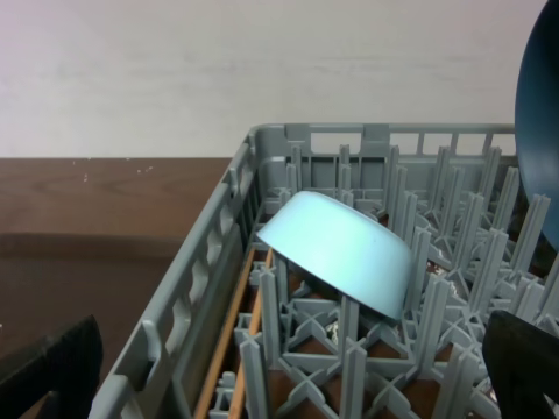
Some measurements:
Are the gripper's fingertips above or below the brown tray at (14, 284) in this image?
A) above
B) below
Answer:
B
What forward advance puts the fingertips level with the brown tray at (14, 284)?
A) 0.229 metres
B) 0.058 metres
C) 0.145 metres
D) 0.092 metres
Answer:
A
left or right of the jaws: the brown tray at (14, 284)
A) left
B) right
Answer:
A
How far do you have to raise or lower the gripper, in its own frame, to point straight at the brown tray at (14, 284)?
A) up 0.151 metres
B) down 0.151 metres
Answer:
B
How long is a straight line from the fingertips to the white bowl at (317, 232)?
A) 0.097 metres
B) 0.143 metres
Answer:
B
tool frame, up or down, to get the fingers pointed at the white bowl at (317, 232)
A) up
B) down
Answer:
B
